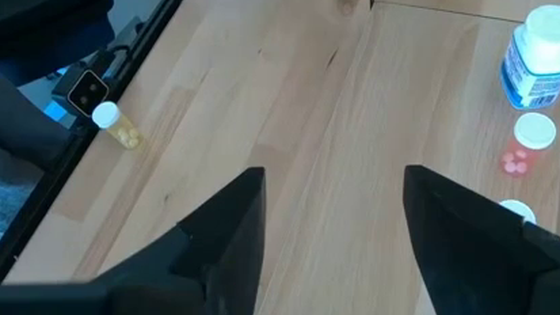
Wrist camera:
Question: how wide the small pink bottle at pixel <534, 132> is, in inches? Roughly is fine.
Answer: 1 inch

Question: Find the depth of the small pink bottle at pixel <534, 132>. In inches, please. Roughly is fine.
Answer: 12 inches

